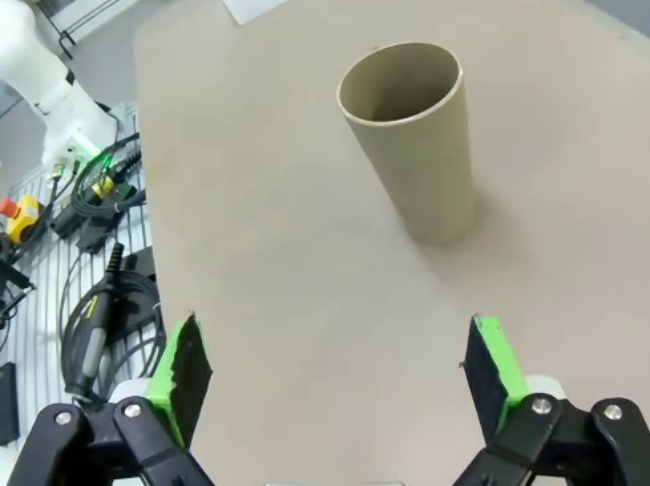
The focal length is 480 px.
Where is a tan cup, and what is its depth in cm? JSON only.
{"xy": [402, 97], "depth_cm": 36.6}
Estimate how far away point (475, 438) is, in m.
0.298
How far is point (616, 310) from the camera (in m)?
0.316
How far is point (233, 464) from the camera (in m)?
0.341
